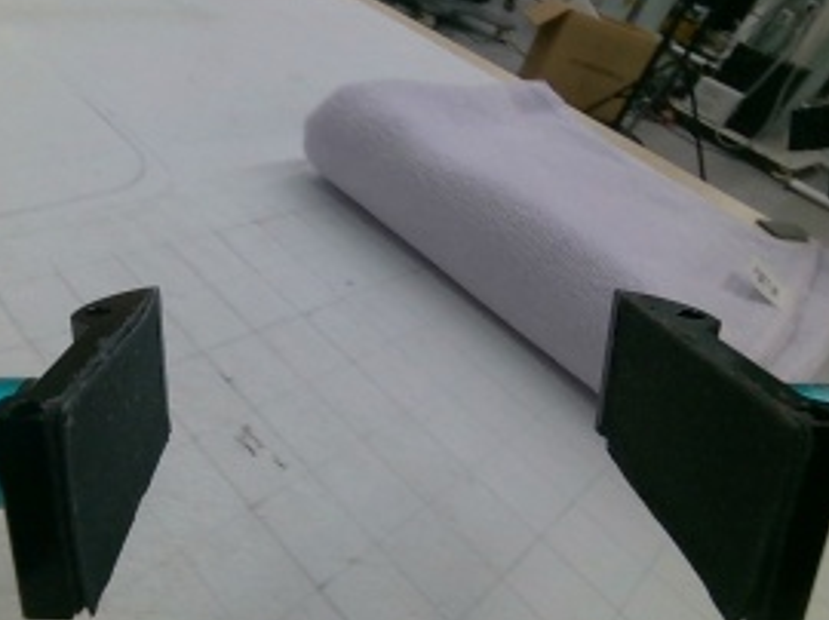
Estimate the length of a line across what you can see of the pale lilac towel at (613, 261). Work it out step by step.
Physical size: about 19.5 cm
Endpoints: (329, 102), (811, 372)
Size in the image = sqrt((811 - 329)^2 + (372 - 102)^2) = 552 px
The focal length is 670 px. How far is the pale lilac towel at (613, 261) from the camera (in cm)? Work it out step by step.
Depth = focal length * physical size / size in the image = 670 * 19.5 / 552 = 23.7 cm
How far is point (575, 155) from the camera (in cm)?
31.6
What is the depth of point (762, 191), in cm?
263.2
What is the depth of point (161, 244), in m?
0.23
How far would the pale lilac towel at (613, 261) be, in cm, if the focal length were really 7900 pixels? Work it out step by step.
Depth = focal length * physical size / size in the image = 7900 * 19.5 / 552 = 279.1 cm
